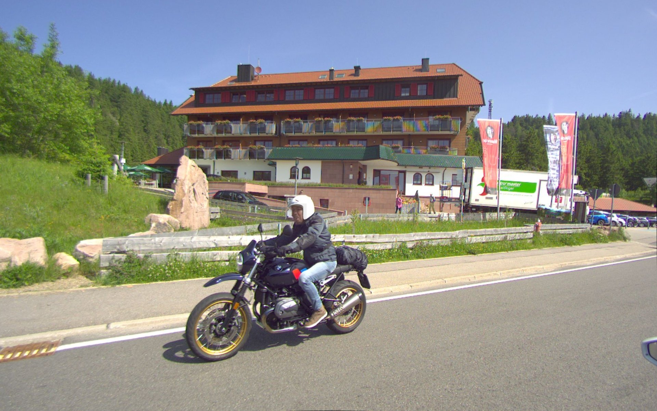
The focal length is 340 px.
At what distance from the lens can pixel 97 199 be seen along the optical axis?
998 cm

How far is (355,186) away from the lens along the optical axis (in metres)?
29.2

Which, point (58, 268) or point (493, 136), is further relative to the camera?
point (493, 136)

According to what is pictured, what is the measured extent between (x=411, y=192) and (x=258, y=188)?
16.0 meters

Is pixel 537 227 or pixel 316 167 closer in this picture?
pixel 537 227

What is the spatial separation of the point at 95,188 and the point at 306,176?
2369cm

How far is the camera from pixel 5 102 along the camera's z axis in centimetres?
1351

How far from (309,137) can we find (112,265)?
35350 millimetres

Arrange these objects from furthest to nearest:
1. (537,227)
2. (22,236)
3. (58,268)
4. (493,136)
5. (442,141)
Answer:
(442,141) → (493,136) → (537,227) → (22,236) → (58,268)

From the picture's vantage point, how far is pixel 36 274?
5.87m

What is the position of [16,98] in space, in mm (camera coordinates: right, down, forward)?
(-11833, -3971, 12678)

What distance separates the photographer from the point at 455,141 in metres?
36.4

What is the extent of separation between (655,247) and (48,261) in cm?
2103

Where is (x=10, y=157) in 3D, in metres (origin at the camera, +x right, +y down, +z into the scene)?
(-11.39, -1.72, 11.98)

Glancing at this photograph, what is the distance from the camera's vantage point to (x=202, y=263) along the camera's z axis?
22.1 ft

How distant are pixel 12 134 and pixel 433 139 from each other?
34.4m

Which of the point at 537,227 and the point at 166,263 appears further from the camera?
the point at 537,227

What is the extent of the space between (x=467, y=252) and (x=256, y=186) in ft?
71.1

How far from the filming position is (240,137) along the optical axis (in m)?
42.2

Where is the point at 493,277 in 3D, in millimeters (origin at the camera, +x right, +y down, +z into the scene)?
(3726, 1524, 7715)

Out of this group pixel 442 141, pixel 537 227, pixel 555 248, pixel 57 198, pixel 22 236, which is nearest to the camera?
pixel 22 236

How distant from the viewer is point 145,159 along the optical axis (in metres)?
50.5

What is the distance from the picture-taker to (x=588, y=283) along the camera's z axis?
707 cm
